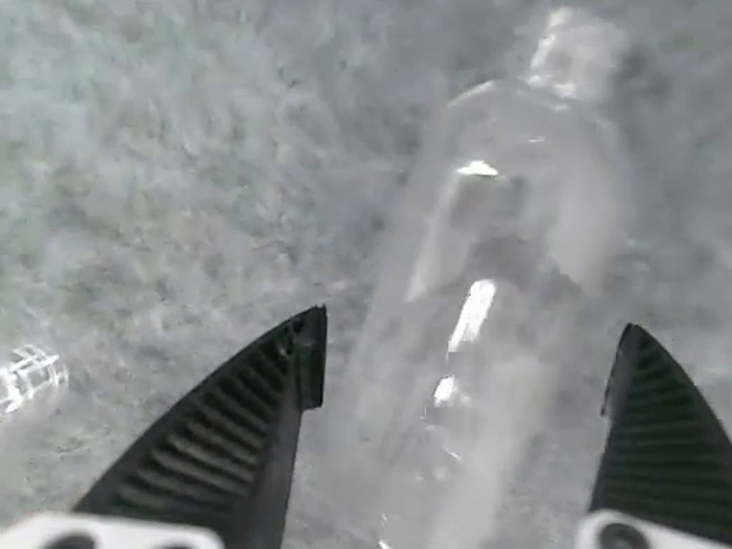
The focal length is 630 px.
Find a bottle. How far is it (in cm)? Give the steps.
Location: (510, 225)
Opposite edges: (387, 247), (576, 318)
Size in the image = √((576 − 387)² + (318 − 247)²) = 202 px
Actual size ≈ 5.3 cm
Depth = focal length × actual size / size in the image = 630 × 5.3 / 202 = 16.5 cm
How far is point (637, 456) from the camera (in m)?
0.091
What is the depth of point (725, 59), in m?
0.145
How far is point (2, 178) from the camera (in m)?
0.149
